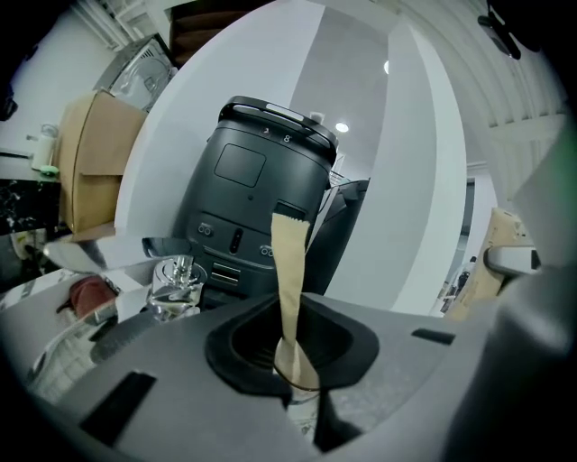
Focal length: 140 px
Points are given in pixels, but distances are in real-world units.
**How far from the spot at (374, 185) is the spot at (393, 137)? Round it.**
0.18 meters

**Depth of the spot at (331, 161) from the viewer? Round it.**
0.52 meters

**What is the distance between the camera and the spot at (393, 137)? Round it.**
0.32 meters

**please estimate depth for the spot at (363, 170)
Round it.**
5.72 meters

**Quick one: the spot at (374, 185) or the spot at (216, 283), which is farther out from the camera?**
the spot at (216, 283)

**How far does the camera sit from the spot at (263, 173)? Round it.**
0.43 meters

